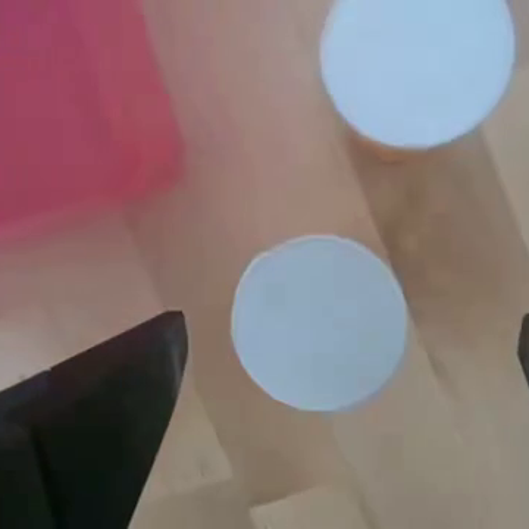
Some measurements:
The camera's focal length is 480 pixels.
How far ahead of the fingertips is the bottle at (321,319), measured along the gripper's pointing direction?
0.012 m.
